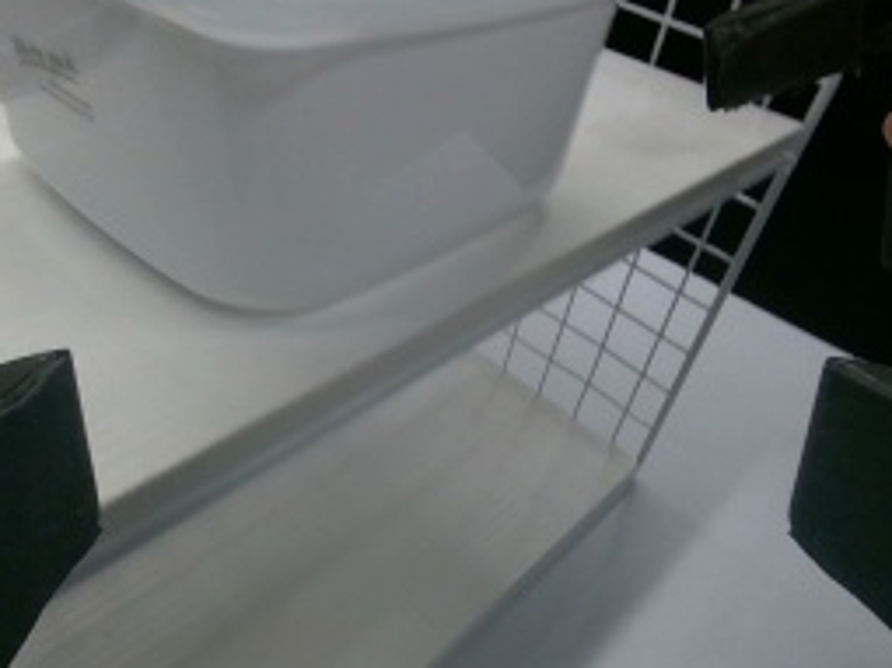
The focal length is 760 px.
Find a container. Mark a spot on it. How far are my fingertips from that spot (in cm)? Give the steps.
Where the fingertips would meet: pixel (459, 416), depth ≈ 11.2 cm
Container: pixel (299, 124), depth ≈ 12.8 cm
Ahead = object depth − fingertip depth = 12.8 − 11.2 = 1.6 cm
Right of the fingertips ≈ -2.6 cm
Down from the fingertips ≈ -4.9 cm
Distance = √(ahead² + right² + down²) = √(1.6² + (-2.6)² + (-4.9)²) = 5.8 cm
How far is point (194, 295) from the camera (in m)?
0.15
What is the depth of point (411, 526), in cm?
35.5
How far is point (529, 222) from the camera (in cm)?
19.5
